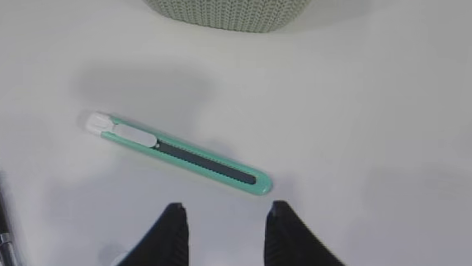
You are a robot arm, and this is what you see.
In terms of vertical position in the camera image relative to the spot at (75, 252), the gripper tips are further up.
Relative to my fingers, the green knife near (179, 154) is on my left.
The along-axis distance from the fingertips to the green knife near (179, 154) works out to 14 cm.
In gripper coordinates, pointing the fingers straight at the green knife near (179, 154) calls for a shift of 3 cm to the left and 5 cm down.
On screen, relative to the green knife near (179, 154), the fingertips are lower.
